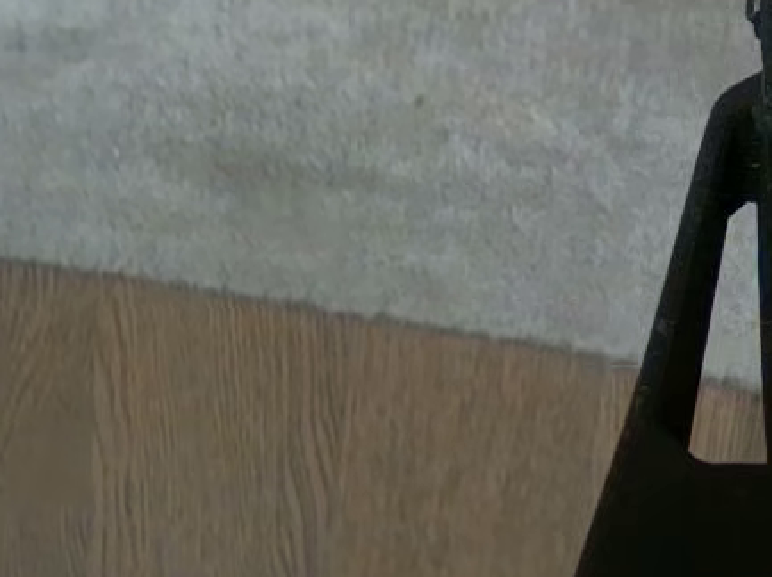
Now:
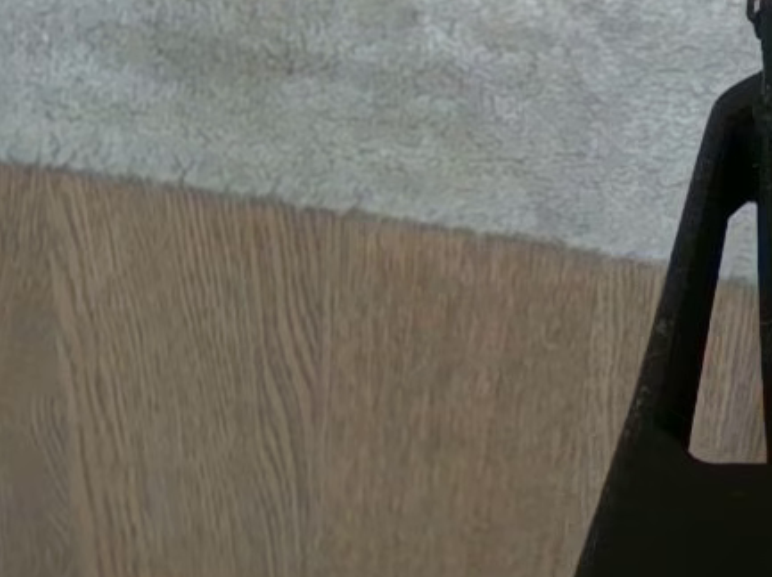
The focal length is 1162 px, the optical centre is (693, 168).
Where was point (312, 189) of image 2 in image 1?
[344, 293]
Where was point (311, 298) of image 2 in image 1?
[335, 399]
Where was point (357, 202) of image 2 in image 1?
[384, 306]
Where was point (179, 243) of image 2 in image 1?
[217, 345]
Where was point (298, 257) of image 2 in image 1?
[326, 359]
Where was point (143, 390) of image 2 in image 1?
[169, 493]
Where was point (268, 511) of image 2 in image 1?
out of view
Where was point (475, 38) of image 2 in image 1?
[497, 154]
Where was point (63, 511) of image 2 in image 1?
out of view
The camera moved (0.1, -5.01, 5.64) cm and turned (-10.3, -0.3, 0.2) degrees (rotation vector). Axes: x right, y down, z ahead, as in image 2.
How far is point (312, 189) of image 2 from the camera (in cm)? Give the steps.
Same point in image 1: (344, 293)
Lens distortion: small
Without the rotation = (344, 293) rotated by (10.3, 0.3, -0.2) degrees = (352, 85)
Parallax in y = 85 - 189 = -104 px
Pixels from centre = 85 - 168 = -83 px
Depth = (focal length * move down - pixels from centre * move ahead) / parallax = (1162 * (-5.01) - (-83) * 5.64) / (-104) = (-5821.62 - (-468.12)) / (-104) = -5353.5 / (-104) = 51.5 cm
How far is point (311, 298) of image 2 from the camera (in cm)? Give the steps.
Same point in image 1: (335, 399)
Lens distortion: small
Without the rotation = (335, 399) rotated by (10.3, 0.3, -0.2) degrees = (349, 188)
Parallax in y = 188 - 298 = -110 px
Pixels from centre = 188 - 168 = 20 px
Depth = (focal length * move down - pixels from centre * move ahead) / parallax = (1162 * (-5.01) - 20 * 5.64) / (-110) = (-5821.62 - 112.8) / (-110) = -5934.42 / (-110) = 53.9 cm
